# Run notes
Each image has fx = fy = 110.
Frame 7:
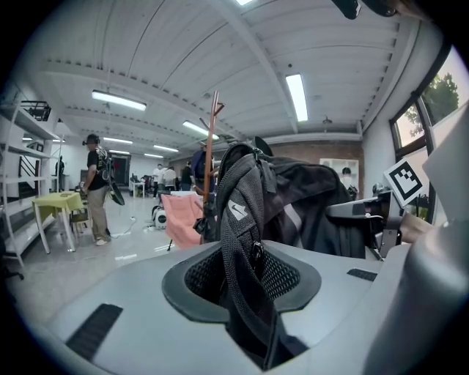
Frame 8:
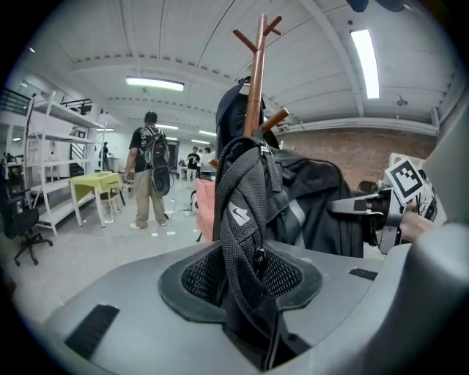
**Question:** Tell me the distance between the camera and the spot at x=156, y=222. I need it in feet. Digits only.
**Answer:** 5.7

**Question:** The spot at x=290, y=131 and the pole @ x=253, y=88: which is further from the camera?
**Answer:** spot at x=290, y=131

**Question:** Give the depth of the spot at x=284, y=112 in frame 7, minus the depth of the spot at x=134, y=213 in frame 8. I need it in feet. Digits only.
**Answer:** 1.9

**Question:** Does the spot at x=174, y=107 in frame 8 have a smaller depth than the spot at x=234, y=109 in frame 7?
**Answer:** no

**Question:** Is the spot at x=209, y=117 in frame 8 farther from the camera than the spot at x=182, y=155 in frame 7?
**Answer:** no

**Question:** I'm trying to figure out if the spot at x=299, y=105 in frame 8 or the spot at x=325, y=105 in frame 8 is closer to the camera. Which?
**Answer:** spot at x=325, y=105 in frame 8

